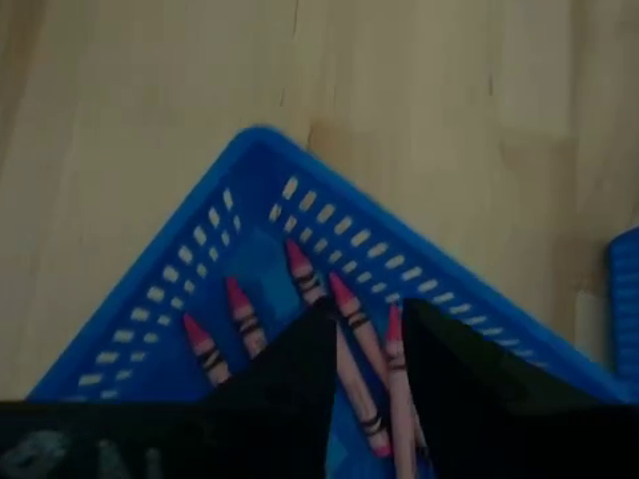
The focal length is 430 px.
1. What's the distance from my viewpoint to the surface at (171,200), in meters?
0.171 m
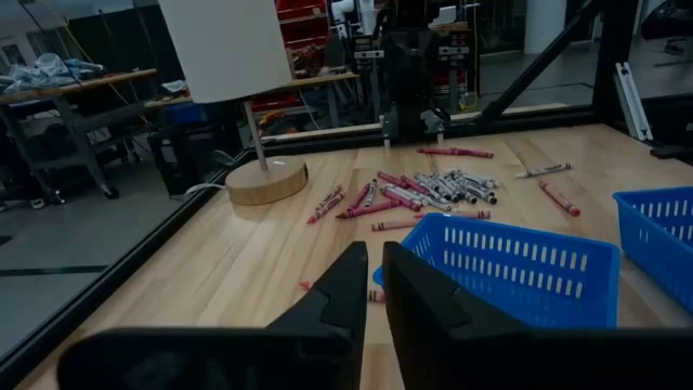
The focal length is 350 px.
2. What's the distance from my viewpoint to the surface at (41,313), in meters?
1.825 m
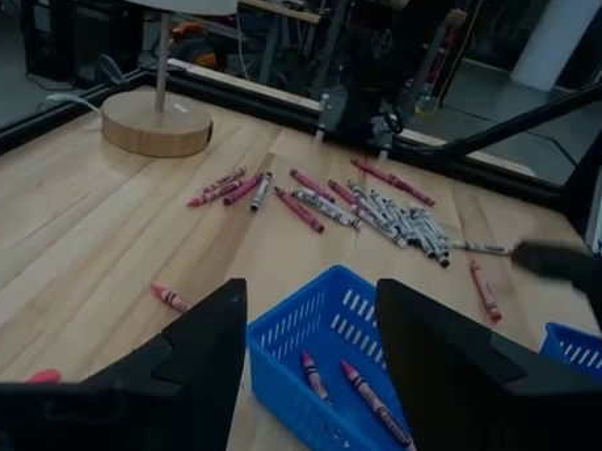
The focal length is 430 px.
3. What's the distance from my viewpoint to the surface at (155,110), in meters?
0.544 m
